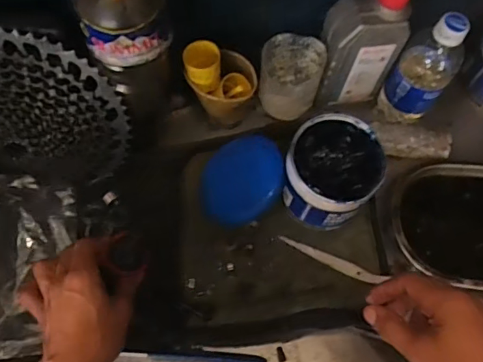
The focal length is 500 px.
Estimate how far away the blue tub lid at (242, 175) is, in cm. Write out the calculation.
Opposite edges: (242, 137), (242, 225)
Physical size ≈ 10.1 cm
Size in the image = 225 − 137 = 88 px
Depth = focal length × physical size ÷ size in the image = 500 × 10.1 ÷ 88 = 57.4 cm
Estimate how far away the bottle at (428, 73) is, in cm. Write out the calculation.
Opposite edges: (464, 14), (387, 119)
Physical size ≈ 15.0 cm
Size in the image = √((464 − 387)² + (119 − 14)²) = 130 px
Depth = focal length × physical size ÷ size in the image = 500 × 15.0 ÷ 130 = 57.7 cm
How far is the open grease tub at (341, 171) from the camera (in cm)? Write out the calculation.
Opposite edges: (332, 113), (332, 228)
Physical size ≈ 12.6 cm
Size in the image = 228 − 113 = 115 px
Depth = focal length × physical size ÷ size in the image = 500 × 12.6 ÷ 115 = 54.8 cm
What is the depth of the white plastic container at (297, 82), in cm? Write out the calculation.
Opposite edges: (291, 33), (291, 120)
Physical size ≈ 10.5 cm
Size in the image = 120 − 33 = 87 px
Depth = focal length × physical size ÷ size in the image = 500 × 10.5 ÷ 87 = 60.3 cm
